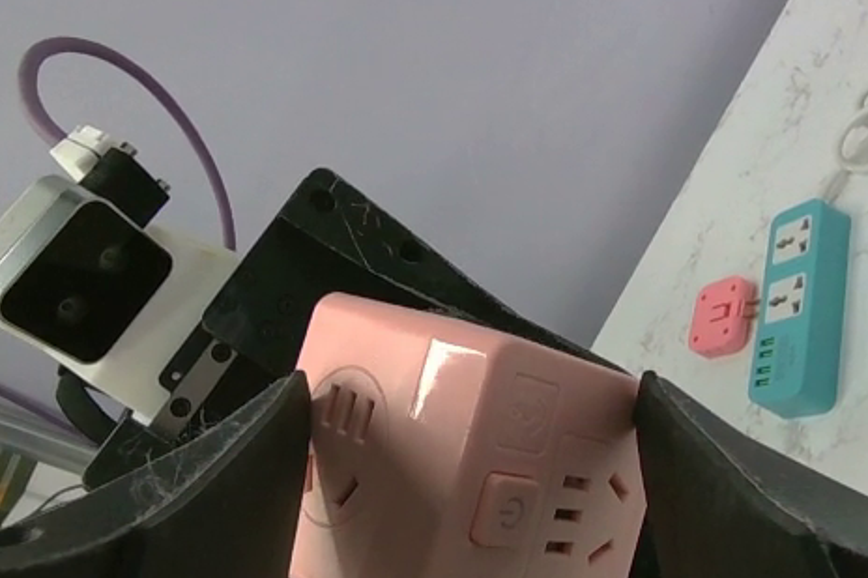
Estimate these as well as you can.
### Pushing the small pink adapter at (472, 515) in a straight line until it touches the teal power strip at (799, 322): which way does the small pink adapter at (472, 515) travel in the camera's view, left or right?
right

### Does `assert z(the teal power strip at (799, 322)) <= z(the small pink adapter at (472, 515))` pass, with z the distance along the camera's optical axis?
no

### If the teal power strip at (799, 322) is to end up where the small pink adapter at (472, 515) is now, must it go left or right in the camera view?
left

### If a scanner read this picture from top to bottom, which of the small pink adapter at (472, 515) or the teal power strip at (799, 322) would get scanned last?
the small pink adapter

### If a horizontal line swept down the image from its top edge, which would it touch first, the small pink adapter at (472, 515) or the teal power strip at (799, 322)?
the teal power strip

